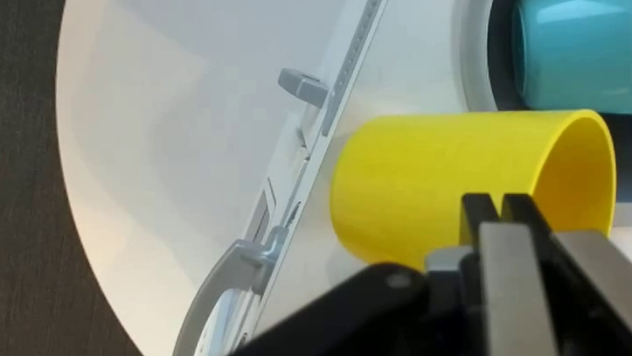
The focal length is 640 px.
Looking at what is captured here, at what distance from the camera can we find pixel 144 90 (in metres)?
0.677

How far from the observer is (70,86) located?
0.676 meters

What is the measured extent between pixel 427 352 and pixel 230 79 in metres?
0.580

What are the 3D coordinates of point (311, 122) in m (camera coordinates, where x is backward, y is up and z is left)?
(-0.405, 0.035, 0.002)

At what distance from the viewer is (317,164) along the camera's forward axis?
0.280 meters

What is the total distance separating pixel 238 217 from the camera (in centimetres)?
70.3

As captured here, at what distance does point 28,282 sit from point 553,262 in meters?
1.480

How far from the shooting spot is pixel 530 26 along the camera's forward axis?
271 mm

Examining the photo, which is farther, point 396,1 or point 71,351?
point 71,351

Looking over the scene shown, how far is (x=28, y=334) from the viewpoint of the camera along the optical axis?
1.465 m

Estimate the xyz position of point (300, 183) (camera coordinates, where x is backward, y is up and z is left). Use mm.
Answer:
(-359, -3, 8)

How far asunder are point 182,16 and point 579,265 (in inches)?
23.59

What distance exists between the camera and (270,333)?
0.102 meters

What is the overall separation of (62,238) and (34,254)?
6.6 cm

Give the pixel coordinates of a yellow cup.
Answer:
(422, 173)

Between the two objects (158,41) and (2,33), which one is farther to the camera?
(2,33)

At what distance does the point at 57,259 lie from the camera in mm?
1436

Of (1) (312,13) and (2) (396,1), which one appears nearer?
(2) (396,1)
